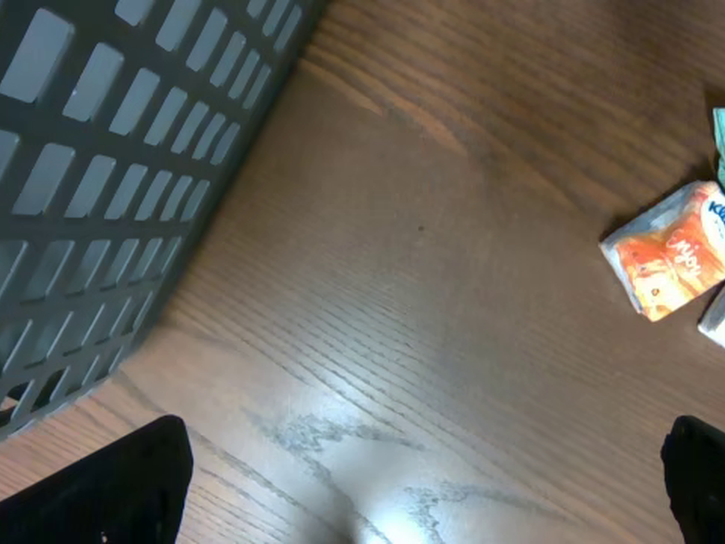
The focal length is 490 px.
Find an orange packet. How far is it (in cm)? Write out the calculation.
Location: (681, 248)
Edge pixels: (653, 207), (706, 290)
Apparent size = sqrt((706 - 653)^2 + (290 - 207)^2) = 98 px
Physical size: about 5.5 cm
Distance = focal length * physical size / apparent size = 490 * 5.5 / 98 = 27.5 cm
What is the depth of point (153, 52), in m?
0.176
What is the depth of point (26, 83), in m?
0.135
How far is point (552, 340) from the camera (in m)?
0.311
